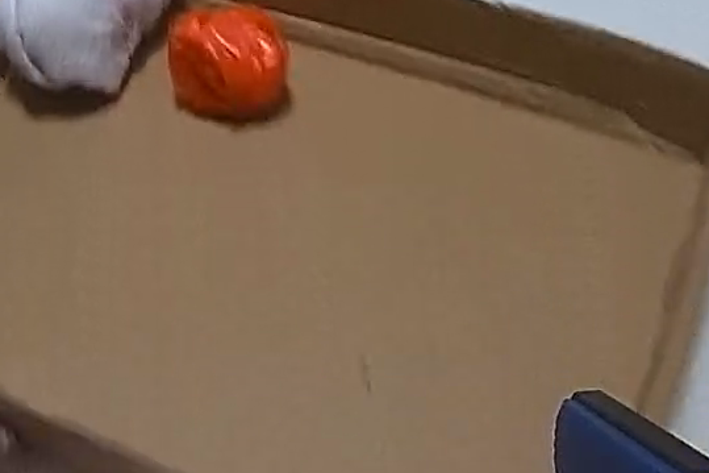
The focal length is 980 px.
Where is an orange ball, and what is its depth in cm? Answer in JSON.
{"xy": [230, 61], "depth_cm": 39.4}
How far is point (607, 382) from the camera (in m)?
0.303
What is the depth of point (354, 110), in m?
0.405
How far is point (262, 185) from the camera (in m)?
0.381
